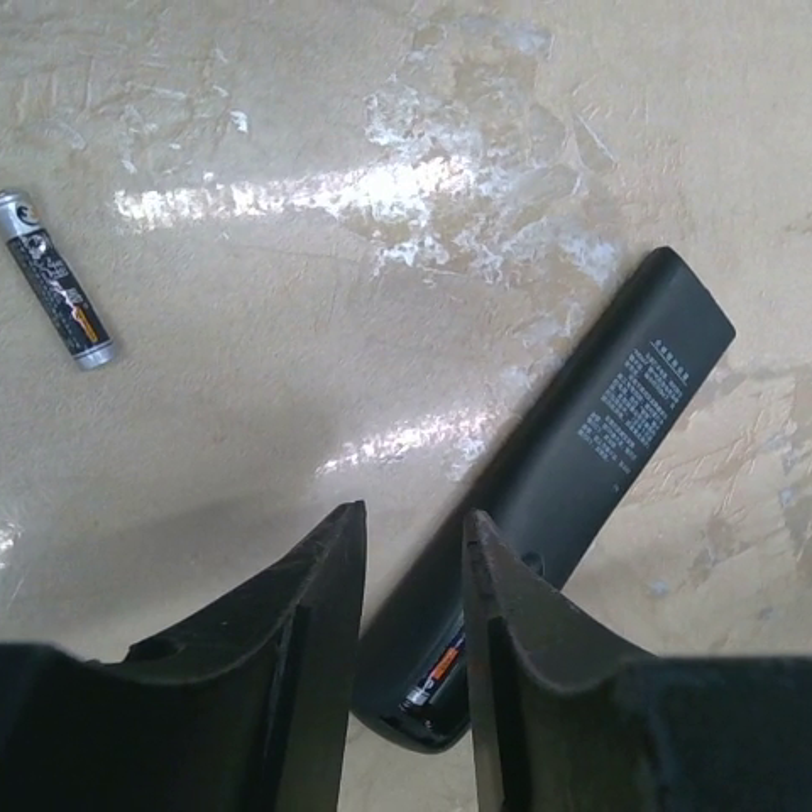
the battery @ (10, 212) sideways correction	3.5 in to the left.
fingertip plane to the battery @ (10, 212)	2.0 in.
